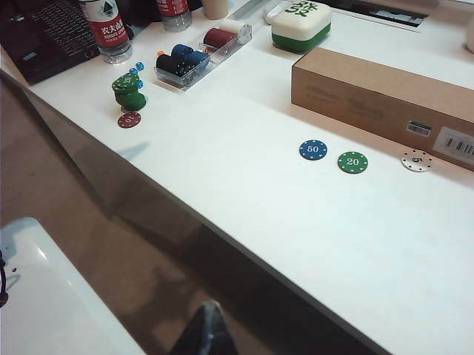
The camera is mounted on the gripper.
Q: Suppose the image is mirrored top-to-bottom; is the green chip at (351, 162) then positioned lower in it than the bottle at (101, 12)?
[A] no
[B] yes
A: A
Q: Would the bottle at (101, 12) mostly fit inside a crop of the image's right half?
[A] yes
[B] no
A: B
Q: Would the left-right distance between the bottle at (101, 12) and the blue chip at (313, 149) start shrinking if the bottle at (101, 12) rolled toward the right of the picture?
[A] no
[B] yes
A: B
